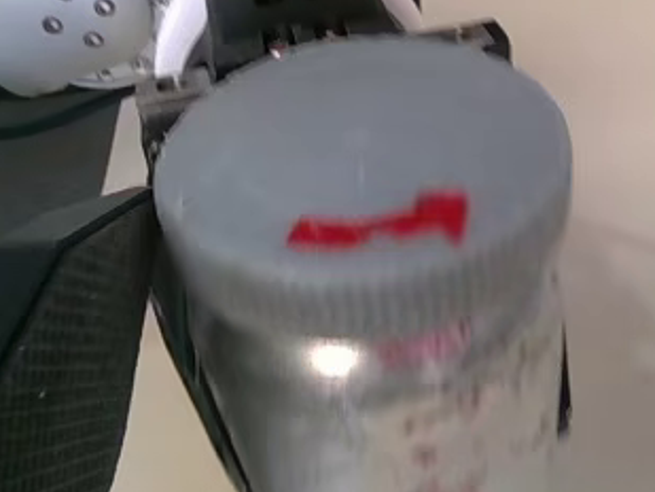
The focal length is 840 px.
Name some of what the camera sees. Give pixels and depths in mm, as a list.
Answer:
- grey lid (361, 200): 83 mm

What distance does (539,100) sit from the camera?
0.095 m

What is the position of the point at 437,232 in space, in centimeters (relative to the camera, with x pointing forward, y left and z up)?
(7.9, -1.0, 0.1)

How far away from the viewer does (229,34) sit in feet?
0.523

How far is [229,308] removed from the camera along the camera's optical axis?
8.4cm

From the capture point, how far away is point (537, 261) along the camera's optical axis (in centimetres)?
8.4

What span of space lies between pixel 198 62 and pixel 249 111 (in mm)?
82

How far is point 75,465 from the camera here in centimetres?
7.7

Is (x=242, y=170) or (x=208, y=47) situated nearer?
(x=242, y=170)

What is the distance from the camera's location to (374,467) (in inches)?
3.52

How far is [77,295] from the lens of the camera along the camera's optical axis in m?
0.076

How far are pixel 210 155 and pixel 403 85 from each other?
25 mm

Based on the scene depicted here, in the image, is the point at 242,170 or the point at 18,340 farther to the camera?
the point at 242,170

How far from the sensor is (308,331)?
0.081 metres

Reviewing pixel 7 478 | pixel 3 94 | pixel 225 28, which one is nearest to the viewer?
pixel 7 478

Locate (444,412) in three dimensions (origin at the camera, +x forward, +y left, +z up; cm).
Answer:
(8.6, -1.2, -1.7)

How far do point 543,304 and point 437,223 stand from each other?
1.8 centimetres
